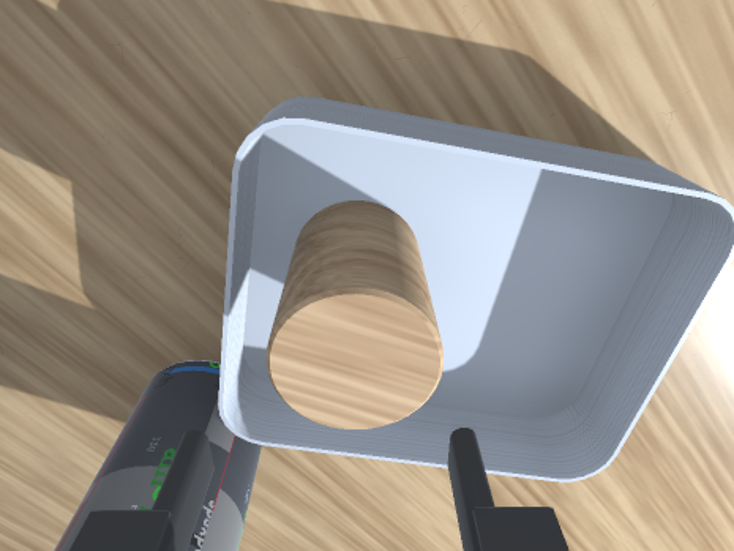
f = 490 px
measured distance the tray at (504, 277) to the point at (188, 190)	14.8cm
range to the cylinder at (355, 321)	15.0cm
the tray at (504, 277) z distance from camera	23.2cm
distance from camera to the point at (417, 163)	20.5cm
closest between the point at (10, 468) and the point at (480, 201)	The point at (480, 201)
